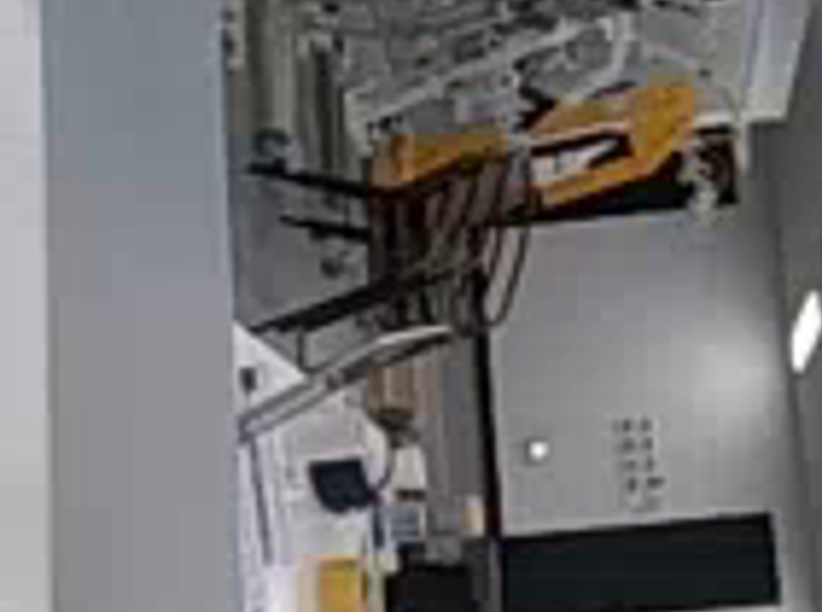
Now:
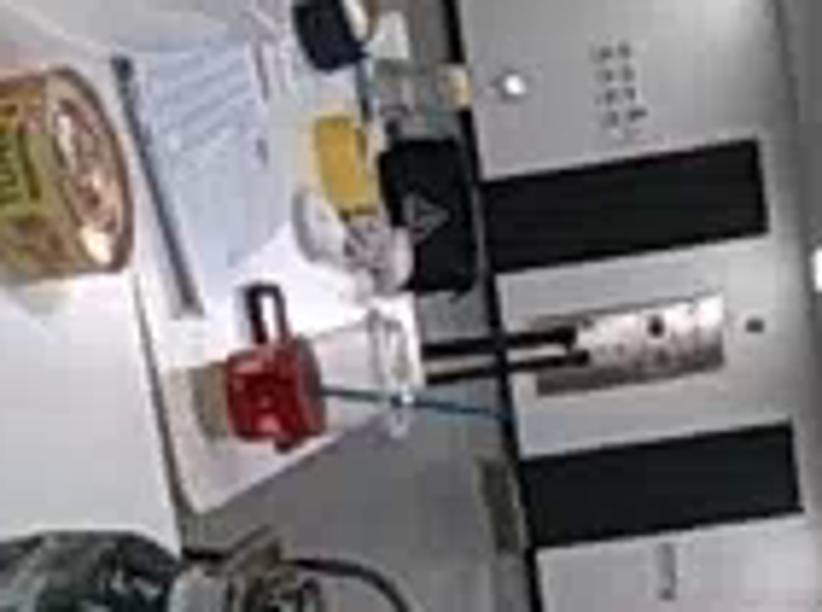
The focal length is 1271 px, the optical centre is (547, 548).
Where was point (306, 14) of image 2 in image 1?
[321, 473]
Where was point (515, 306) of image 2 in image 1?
out of view
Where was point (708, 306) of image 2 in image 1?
out of view
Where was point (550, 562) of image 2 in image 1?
out of view
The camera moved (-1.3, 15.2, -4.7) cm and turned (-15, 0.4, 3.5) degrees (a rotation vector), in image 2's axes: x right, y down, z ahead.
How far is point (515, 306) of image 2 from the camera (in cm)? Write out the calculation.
Match in image 1: out of view, so can't triangulate
Depth by eye: about 939.7 cm
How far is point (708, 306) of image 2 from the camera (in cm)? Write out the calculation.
Match in image 1: out of view, so can't triangulate
Depth by eye: about 927.2 cm
